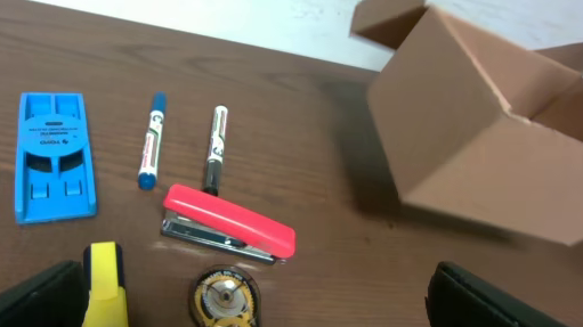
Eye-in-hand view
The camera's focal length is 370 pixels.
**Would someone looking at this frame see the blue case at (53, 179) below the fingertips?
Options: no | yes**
no

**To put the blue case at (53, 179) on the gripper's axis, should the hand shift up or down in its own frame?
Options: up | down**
down

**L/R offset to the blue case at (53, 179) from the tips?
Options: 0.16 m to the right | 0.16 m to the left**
0.16 m to the left

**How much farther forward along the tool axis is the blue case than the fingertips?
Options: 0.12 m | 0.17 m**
0.17 m

